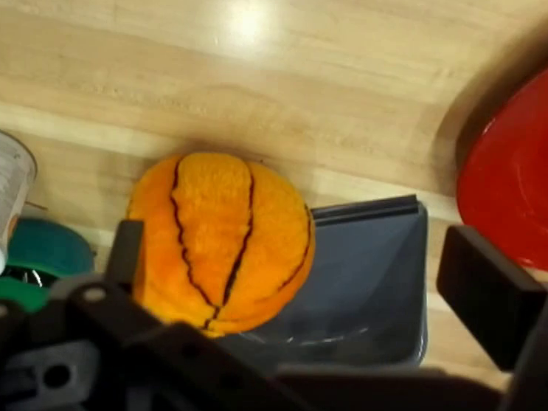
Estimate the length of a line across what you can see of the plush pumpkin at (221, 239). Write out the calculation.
Physical size ≈ 12.2 cm
Edge pixels: (217, 154), (227, 333)
Size in pixels = √((227 − 217)² + (333 − 154)²) = 179 px
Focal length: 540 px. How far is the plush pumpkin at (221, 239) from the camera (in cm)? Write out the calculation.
Distance = focal length × physical size / size in pixels = 540 × 12.2 / 179 = 36.8 cm
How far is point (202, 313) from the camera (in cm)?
35.4
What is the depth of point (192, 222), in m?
0.338
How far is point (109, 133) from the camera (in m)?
0.394
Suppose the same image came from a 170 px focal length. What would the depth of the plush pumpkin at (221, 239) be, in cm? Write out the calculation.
Distance = focal length × physical size / size in pixels = 170 × 12.2 / 179 = 11.6 cm
